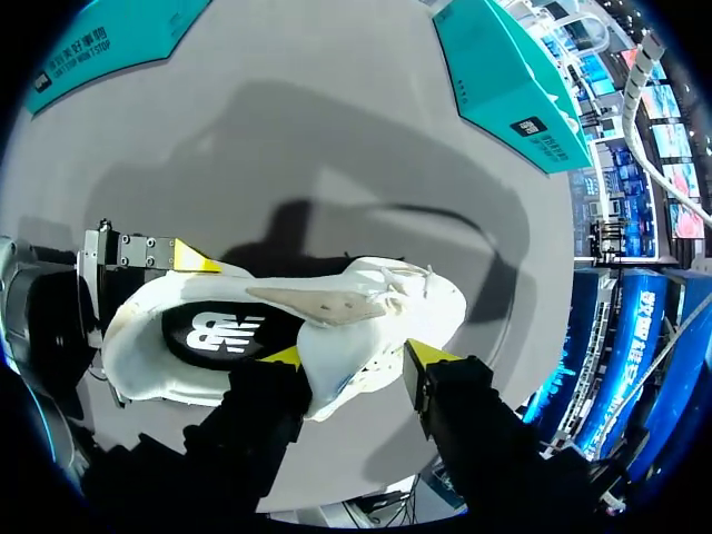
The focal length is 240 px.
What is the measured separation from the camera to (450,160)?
27.8cm

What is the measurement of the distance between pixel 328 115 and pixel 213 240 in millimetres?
166

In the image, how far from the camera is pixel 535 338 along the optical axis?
410mm

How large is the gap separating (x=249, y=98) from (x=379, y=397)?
1.160 ft

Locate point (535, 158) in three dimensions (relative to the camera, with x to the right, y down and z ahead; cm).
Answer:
(37.4, -21.0, 37.1)

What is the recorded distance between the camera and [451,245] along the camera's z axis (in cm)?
27.8

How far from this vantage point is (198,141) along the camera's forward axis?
0.16 meters

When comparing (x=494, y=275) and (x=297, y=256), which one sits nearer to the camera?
(x=297, y=256)

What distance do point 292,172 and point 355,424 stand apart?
0.925 feet

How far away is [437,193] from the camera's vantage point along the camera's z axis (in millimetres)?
268

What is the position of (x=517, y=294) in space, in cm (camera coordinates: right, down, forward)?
(28.4, 6.8, 35.6)

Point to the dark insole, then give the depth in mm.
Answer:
[217, 329], 138 mm

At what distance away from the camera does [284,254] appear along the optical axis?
0.20 meters

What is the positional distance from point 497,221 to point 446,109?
18.8 cm

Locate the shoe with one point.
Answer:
(391, 300)

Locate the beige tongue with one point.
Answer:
(335, 307)

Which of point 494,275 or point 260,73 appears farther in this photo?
point 494,275

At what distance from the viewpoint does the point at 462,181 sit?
0.942 feet

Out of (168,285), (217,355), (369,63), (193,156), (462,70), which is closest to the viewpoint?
(168,285)

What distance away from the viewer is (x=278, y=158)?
193 mm

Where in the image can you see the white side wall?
(356, 355)
